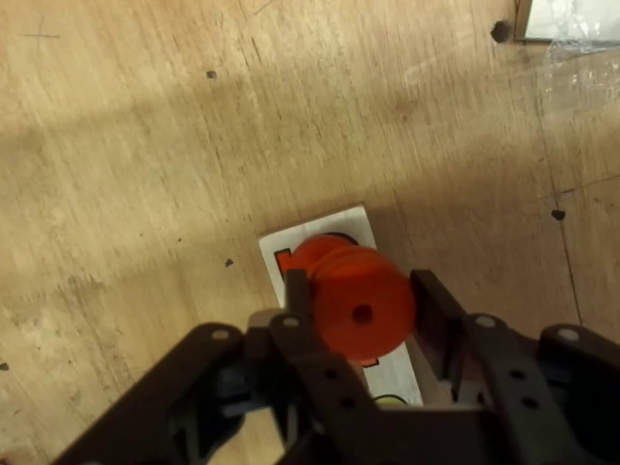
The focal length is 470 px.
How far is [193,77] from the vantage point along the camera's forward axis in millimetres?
220

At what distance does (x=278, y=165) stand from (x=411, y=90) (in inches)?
2.79

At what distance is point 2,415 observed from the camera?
0.853ft

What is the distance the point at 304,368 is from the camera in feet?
0.321

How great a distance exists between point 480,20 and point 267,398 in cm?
18.8

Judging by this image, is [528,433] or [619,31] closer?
[528,433]

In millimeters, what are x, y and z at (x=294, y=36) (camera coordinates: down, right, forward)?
(-90, -8, 217)

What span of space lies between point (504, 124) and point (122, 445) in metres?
0.210

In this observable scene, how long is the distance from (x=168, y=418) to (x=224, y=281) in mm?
157

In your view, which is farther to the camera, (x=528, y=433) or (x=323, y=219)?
(x=323, y=219)

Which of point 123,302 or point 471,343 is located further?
point 123,302

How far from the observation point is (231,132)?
0.742 ft

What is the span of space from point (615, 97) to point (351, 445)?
21.9cm

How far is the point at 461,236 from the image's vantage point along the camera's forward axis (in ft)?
0.786

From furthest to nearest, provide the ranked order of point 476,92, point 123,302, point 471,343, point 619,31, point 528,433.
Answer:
point 123,302 > point 476,92 > point 619,31 > point 471,343 > point 528,433

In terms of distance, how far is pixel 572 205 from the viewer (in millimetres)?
237

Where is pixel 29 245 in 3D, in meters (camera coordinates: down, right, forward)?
(0.007, -0.147, 0.238)

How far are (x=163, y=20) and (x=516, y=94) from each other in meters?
0.166

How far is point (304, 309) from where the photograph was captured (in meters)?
0.135

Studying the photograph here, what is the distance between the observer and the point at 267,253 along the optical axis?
0.237 m

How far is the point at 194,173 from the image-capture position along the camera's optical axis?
0.230m

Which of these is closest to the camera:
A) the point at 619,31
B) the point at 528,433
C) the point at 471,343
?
the point at 528,433

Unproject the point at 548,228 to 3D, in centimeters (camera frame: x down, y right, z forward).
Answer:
(-0.2, 11.5, 23.9)
